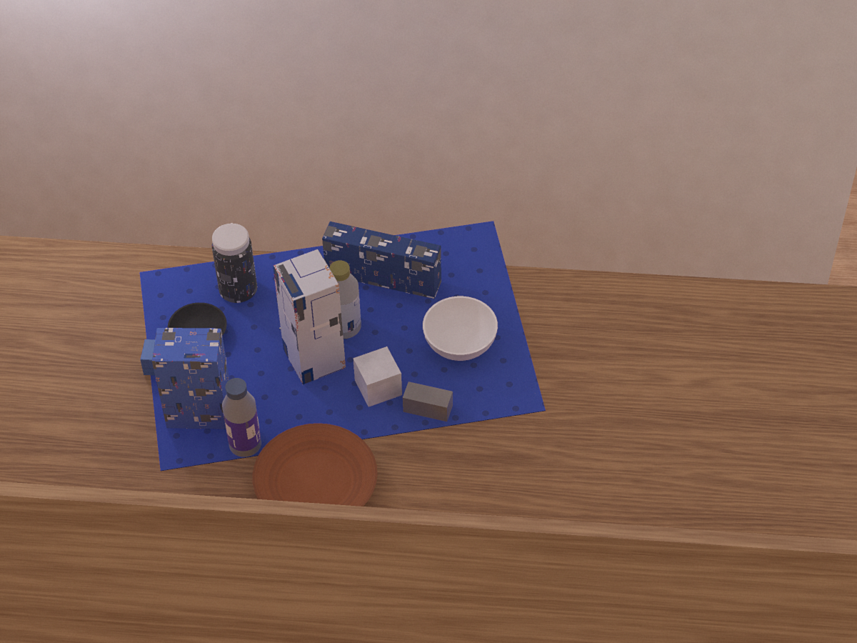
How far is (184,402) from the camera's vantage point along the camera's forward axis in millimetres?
2629

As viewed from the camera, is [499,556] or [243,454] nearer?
[499,556]

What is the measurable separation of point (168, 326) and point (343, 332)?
0.273 m

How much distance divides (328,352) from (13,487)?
62.8 centimetres

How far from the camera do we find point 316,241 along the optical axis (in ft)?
11.069

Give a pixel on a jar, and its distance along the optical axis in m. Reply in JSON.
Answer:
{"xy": [234, 263], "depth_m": 2.750}

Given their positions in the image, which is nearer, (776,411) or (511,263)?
(776,411)

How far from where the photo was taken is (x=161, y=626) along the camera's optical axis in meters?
2.427

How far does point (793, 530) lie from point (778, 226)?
32.45 inches

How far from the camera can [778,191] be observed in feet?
10.353

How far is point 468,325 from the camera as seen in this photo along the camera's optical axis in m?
2.789

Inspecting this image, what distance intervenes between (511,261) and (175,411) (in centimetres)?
92.7

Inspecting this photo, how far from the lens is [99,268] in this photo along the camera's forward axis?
2.883 m

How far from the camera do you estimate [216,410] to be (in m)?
2.642

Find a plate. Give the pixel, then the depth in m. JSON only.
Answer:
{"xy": [316, 466], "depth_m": 2.630}

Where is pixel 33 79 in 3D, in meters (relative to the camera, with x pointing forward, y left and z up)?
(3.106, 0.684, 0.418)

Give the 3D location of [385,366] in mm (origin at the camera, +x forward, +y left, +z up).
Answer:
(2679, 65, -68)

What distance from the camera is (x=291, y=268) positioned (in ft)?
8.565
